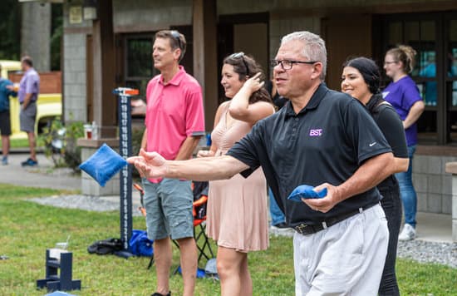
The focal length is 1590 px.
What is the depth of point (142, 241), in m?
15.005
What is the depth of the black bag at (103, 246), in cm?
1528.3
